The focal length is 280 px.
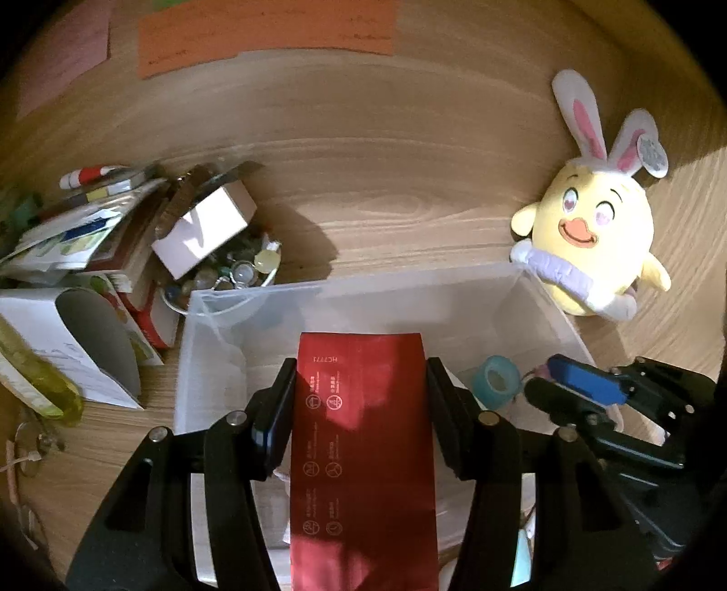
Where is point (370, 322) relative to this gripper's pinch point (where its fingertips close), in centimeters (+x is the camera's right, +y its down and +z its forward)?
(0.6, -1.4, 8.2)

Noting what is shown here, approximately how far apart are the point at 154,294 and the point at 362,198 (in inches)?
8.16

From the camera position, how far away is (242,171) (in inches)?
8.30

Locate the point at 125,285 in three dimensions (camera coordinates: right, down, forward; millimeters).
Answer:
(-162, -6, 139)

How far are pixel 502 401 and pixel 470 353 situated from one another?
0.06m

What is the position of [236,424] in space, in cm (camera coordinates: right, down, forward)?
(-3.9, 4.0, 7.3)

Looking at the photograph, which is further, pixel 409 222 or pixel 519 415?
pixel 409 222

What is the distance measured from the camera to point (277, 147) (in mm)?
205

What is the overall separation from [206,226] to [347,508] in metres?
0.18

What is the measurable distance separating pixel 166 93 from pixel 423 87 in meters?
0.22

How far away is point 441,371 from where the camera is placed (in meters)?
0.11

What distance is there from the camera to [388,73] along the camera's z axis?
0.18 m

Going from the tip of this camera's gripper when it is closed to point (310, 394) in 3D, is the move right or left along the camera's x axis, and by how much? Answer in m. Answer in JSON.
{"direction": "left", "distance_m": 0.021}

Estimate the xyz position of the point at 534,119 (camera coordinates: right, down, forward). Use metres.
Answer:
(0.188, -0.192, 0.220)

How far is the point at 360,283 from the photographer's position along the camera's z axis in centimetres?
17.9

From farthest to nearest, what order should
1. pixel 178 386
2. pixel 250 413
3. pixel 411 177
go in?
pixel 411 177
pixel 178 386
pixel 250 413

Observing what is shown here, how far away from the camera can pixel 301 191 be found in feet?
0.79

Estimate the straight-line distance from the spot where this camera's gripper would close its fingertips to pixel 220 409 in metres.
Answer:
0.10

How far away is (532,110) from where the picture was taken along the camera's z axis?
21.1 cm

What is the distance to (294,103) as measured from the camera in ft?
0.59

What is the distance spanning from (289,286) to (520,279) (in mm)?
189

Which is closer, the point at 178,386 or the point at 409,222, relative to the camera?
the point at 178,386

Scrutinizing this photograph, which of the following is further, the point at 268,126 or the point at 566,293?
the point at 566,293

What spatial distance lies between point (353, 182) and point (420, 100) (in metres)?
0.10

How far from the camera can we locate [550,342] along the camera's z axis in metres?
0.19

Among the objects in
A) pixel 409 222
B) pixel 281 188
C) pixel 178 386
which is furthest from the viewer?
pixel 409 222

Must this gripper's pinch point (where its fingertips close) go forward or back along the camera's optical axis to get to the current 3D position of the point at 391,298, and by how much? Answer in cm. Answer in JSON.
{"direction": "forward", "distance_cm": 6.8}
